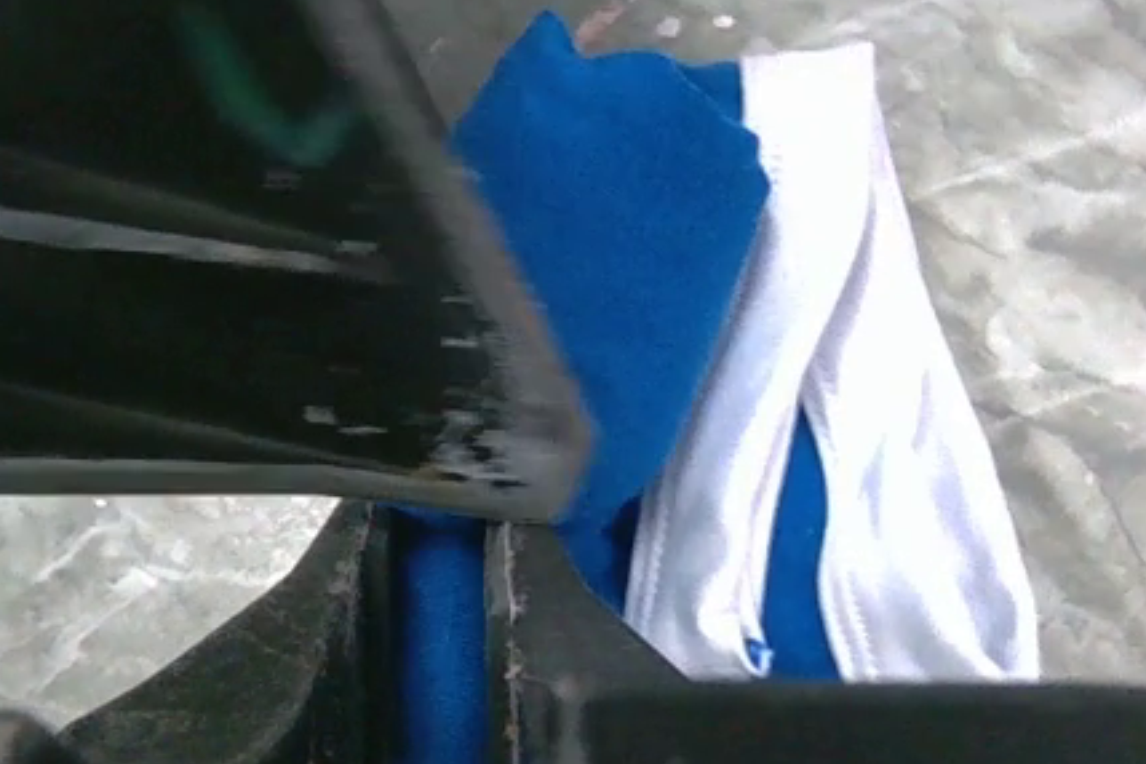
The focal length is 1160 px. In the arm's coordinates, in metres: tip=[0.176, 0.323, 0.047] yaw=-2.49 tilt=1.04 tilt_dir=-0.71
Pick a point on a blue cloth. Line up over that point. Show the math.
Blue cloth: at (605, 145)
Spot straight below the gripper: (459, 519)
Gap right in the image ≈ 0.019 m
Gap up in the image ≈ 0.048 m
Image right, in the arm's axes = (cos(yaw), sin(yaw)) = (cos(-2.49), sin(-2.49)) = (-0.795, -0.606)
Image up, in the arm's axes = (-sin(yaw), cos(yaw)) = (0.606, -0.795)
Move = gap right * image right + gap up * image up = 0.019 * (-0.795, -0.606) + 0.048 * (0.606, -0.795) = (0.014, -0.050) m
Target = tip + move = (0.176, 0.323) + (0.014, -0.050) = (0.190, 0.273) m
Distance to move = sqrt(0.014^2 + (-0.050)^2) = 0.052 m
Lined up to begin with (within 0.02 m)? 0.052 >= 0.02, so no
